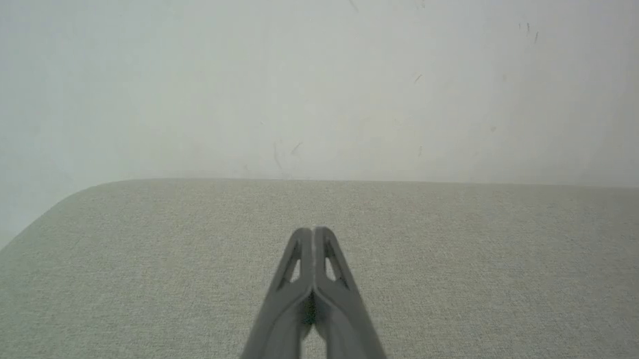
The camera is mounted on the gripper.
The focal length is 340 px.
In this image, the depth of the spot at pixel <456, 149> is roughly 63 cm.
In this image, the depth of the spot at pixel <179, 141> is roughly 61 cm.
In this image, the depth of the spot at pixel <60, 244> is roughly 35 cm.
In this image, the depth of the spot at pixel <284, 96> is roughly 58 cm.
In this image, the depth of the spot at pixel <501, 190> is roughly 45 cm.
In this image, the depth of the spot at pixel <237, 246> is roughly 33 cm.
